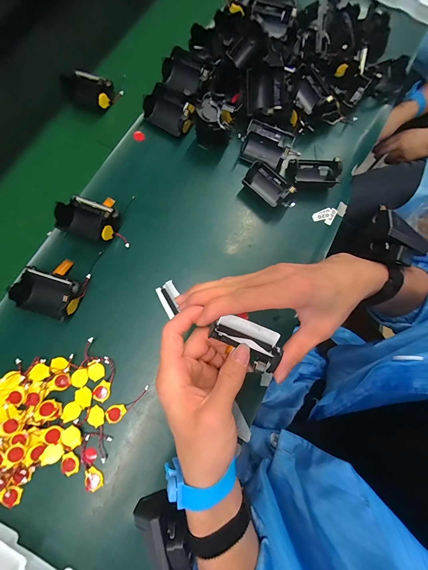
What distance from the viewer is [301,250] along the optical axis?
399mm

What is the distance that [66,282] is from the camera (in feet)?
1.103

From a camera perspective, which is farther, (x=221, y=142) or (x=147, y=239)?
(x=221, y=142)

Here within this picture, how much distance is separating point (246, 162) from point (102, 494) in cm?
48.9

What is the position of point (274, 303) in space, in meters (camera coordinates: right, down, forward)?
(0.049, 0.015, 0.221)

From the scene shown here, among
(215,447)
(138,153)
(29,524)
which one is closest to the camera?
(215,447)

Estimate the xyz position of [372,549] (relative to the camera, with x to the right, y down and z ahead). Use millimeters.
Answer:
(104, 175, 178)

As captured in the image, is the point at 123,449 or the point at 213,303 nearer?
the point at 213,303

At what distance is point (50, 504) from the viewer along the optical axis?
0.307 metres

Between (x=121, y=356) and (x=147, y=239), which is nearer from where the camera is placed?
(x=121, y=356)

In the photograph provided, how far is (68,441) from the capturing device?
1.040ft

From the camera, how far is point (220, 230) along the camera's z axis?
408 mm

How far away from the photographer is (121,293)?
14.41 inches

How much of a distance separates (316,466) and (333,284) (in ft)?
0.545

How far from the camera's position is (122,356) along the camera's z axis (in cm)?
34.8

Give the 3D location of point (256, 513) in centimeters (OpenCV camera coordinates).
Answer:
(4.3, 23.2, 27.3)

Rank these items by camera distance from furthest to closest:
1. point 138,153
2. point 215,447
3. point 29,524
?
point 138,153, point 29,524, point 215,447

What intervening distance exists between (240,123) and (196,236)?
209 millimetres

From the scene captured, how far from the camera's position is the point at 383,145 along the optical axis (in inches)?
27.52

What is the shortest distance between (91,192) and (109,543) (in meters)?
0.444

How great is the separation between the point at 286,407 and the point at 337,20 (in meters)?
0.611

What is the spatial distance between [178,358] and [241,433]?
0.591 ft

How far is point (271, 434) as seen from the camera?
16.19 inches
